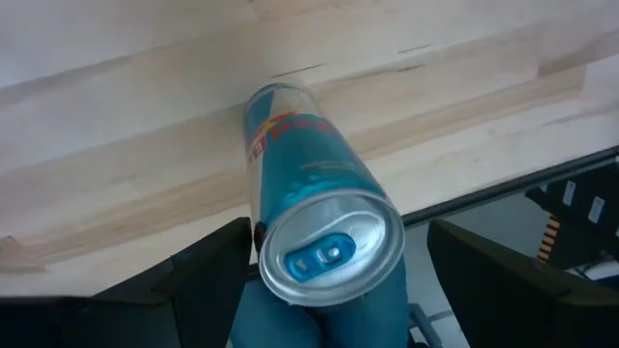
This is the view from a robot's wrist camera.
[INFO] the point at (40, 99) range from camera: 7 inches
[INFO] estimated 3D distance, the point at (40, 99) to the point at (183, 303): 8 inches
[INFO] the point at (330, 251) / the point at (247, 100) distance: 5 inches
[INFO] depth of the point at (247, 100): 8 inches
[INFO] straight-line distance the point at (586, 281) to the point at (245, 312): 31 inches
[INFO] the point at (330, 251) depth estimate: 4 inches
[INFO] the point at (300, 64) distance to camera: 8 inches
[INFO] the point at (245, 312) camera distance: 29 inches
